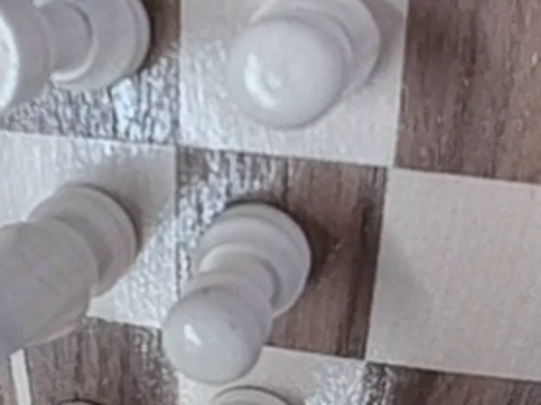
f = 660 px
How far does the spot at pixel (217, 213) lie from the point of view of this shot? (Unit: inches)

3.7 inches.

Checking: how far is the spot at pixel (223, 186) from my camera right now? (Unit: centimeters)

9.2 centimeters.

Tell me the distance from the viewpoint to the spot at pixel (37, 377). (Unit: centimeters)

11.2 centimeters.

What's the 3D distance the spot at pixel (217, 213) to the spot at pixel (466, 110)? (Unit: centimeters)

3.8 centimeters.

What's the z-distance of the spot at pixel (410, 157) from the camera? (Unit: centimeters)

8.5 centimeters.

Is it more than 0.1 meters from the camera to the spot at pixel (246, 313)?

No.

